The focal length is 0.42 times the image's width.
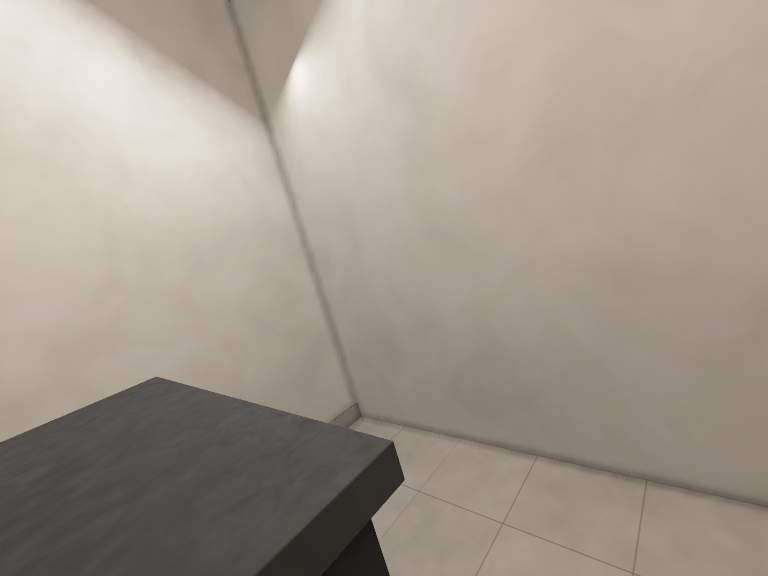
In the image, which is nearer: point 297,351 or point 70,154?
point 70,154

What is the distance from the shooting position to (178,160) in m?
1.531

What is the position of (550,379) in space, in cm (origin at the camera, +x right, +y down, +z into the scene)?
(60.4, 33.2, 124.6)

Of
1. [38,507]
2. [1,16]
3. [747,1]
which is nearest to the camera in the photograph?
[38,507]

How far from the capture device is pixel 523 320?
4.093ft

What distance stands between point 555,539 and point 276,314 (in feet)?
4.763

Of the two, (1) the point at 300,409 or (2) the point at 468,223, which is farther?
(1) the point at 300,409

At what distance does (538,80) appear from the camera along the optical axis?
1.003m

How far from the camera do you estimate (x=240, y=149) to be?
174.6 cm

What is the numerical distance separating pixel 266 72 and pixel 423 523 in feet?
7.024

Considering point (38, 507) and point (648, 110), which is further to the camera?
point (648, 110)

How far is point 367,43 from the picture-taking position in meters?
1.332

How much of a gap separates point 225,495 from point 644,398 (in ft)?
3.962

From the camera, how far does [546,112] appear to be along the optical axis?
101.4cm

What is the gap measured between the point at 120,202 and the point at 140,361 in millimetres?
635

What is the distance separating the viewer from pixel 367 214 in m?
1.590

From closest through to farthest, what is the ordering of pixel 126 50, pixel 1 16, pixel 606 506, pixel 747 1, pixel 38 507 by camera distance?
pixel 38 507
pixel 747 1
pixel 606 506
pixel 1 16
pixel 126 50

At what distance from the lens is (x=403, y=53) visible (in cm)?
124.9

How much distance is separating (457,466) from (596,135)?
4.268ft

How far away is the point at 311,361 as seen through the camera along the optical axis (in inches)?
75.14

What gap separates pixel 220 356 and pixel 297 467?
136.0cm

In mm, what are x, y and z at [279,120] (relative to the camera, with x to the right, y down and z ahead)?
(-548, -878, 1799)

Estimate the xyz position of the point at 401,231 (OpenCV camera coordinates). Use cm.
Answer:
(7.6, -24.5, 149.1)
